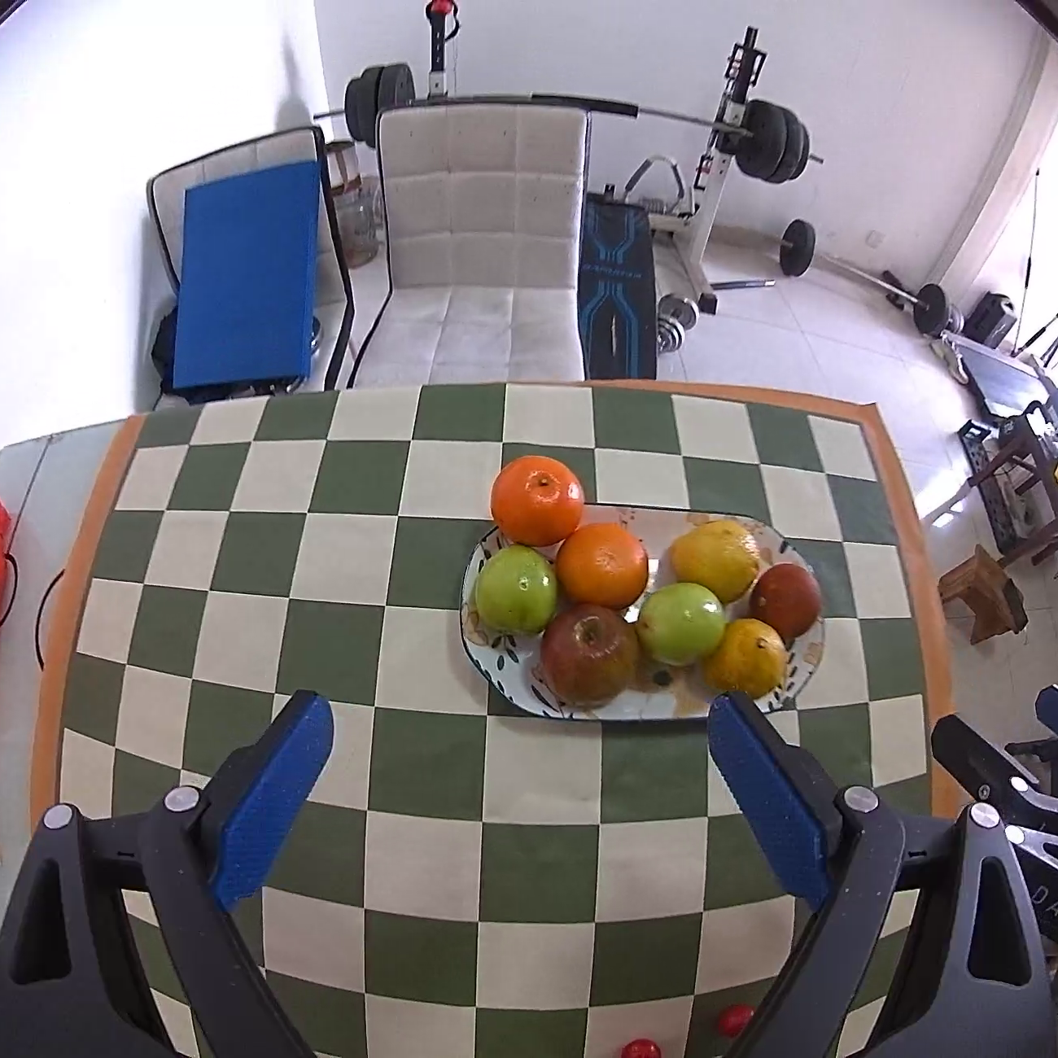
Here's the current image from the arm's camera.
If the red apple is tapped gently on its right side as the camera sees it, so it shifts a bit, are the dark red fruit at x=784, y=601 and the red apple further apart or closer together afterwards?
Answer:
further apart
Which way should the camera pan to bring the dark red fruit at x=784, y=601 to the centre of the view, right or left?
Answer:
right
